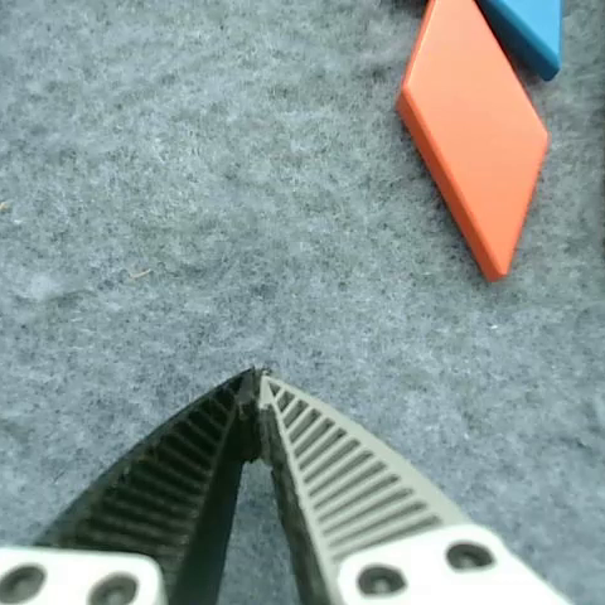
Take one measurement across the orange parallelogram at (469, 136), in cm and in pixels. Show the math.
True size ≈ 2.6 cm
Opposite edges: (425, 160), (531, 104)
Apparent size = √((531 - 425)² + (160 - 104)²) = 120 px
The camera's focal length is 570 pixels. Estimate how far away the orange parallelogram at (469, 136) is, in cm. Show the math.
Depth = focal length × true size / apparent size = 570 × 2.6 / 120 = 12.3 cm
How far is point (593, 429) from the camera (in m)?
0.127
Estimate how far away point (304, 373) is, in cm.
13.3
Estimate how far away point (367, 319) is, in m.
0.133
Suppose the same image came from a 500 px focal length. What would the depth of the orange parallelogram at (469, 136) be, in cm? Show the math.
Depth = focal length × true size / apparent size = 500 × 2.6 / 120 = 10.8 cm
